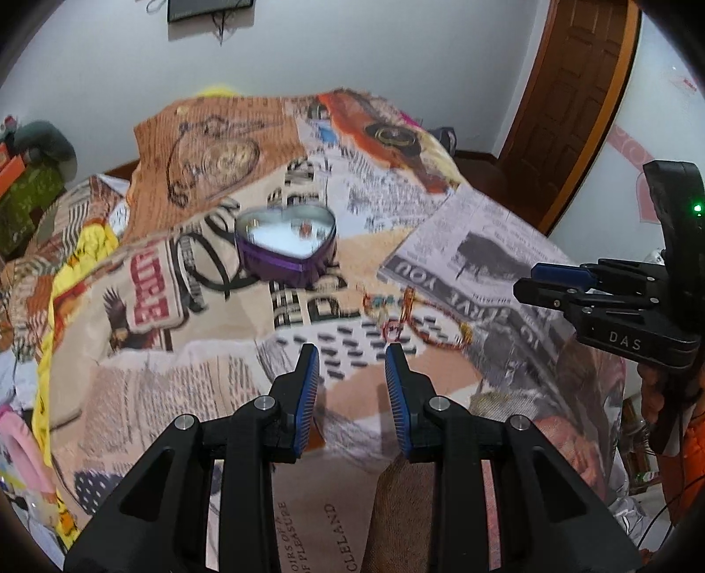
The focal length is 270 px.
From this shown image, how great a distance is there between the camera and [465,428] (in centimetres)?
6.3

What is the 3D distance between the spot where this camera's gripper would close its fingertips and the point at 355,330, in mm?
76

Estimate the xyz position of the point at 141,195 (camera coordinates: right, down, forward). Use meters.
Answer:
(-0.460, -0.190, 0.432)

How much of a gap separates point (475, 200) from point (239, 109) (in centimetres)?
63.1

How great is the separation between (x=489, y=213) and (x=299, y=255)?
0.947ft

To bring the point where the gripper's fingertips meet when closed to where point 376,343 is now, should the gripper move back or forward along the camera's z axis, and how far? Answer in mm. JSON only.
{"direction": "forward", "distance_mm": 68}

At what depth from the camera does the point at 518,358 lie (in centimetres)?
17.6

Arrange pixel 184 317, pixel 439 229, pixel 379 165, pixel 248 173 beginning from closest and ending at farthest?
pixel 184 317
pixel 439 229
pixel 248 173
pixel 379 165

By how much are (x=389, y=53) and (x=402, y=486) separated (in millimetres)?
1692

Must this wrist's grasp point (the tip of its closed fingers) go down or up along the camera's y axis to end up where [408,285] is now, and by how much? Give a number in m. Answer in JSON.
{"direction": "up", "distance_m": 0.033}

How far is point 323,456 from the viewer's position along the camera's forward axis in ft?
0.433

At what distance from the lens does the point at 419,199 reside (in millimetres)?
358

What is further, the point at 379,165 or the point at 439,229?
the point at 379,165

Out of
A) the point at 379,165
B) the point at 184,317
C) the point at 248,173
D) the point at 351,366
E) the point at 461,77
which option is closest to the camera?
the point at 351,366

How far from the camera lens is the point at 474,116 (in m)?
1.585

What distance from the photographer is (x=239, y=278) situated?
25.7cm

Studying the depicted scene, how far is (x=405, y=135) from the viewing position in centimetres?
64.6

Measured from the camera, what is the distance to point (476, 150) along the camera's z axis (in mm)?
1881

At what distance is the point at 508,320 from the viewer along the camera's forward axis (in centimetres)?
20.4

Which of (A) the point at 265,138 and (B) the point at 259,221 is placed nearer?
(B) the point at 259,221

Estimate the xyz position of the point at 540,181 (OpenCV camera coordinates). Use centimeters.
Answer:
(136.3, -74.1, 152.4)

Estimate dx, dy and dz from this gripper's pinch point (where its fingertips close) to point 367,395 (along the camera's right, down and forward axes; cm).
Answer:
(0.9, 3.5, 2.9)

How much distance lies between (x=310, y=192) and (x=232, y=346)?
0.215 metres

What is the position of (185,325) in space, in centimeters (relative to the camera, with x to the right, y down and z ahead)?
(-15.5, 3.8, 21.4)

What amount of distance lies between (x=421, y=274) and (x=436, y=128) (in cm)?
180.7

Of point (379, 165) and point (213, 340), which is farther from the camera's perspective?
point (379, 165)

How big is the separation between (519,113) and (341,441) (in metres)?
2.320
